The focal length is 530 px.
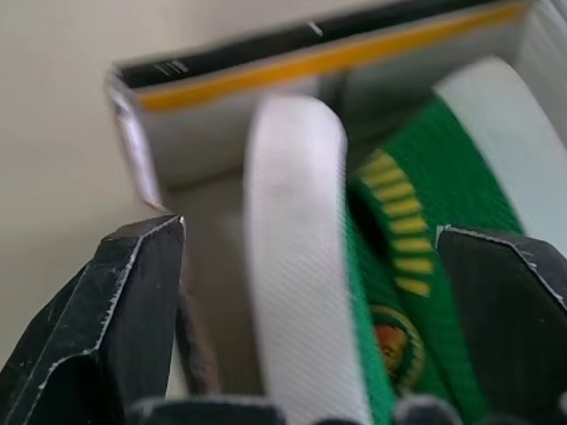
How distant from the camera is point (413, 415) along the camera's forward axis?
0.057 metres

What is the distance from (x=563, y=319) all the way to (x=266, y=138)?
79mm

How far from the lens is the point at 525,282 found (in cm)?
7.4

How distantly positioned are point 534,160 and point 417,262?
0.042m

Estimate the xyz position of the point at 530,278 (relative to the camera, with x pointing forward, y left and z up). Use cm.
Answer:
(7.2, -3.4, -0.9)

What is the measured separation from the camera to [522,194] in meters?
0.138

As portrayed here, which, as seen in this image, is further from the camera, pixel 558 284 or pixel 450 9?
pixel 450 9

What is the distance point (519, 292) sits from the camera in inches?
2.96

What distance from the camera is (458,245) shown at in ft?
0.340

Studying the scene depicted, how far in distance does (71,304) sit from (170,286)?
1.32 inches

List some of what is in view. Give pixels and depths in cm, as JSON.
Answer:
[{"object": "green shoe", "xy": [414, 253], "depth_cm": 14.8}]

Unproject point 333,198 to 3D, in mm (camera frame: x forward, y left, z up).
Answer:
(121, -12, 3)

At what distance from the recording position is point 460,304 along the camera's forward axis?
10.5cm

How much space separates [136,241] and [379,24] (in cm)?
9.4

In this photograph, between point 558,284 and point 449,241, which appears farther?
point 449,241

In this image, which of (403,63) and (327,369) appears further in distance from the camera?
(403,63)

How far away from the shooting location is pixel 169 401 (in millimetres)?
54

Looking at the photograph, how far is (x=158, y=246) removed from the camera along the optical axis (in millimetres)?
87
